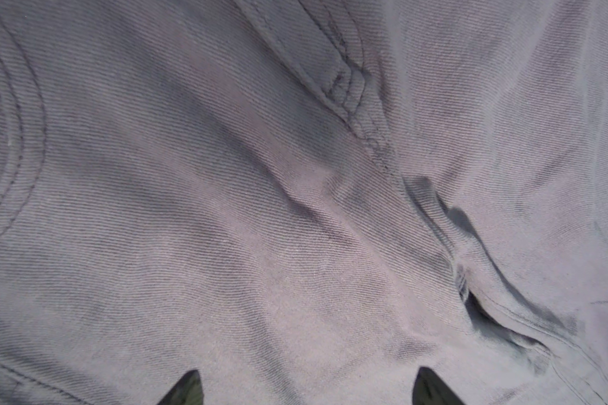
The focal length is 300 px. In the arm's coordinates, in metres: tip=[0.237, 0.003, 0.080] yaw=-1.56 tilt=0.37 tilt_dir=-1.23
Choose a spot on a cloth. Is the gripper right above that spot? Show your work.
Cloth: pixel (261, 196)
Where the gripper would land: (258, 263)
Offset right in the picture ≈ 0.003 m
Offset up in the picture ≈ 0.035 m
Picture right, in the arm's axes = (cos(yaw), sin(yaw)) = (cos(-1.56), sin(-1.56)) = (0.011, -1.000)
Picture up, in the arm's axes = (-sin(yaw), cos(yaw)) = (1.000, 0.011)
Move = offset right × picture right + offset up × picture up = 0.003 × (0.011, -1.000) + 0.035 × (1.000, 0.011) = (0.035, -0.003) m
New position = tip + move = (0.237, 0.003) + (0.035, -0.003) = (0.272, 0.000) m
Distance to move = √(0.035² + (-0.003)²) = 0.035 m
Lined up (within 0.02 m)? 0.035 ≥ 0.02, so no
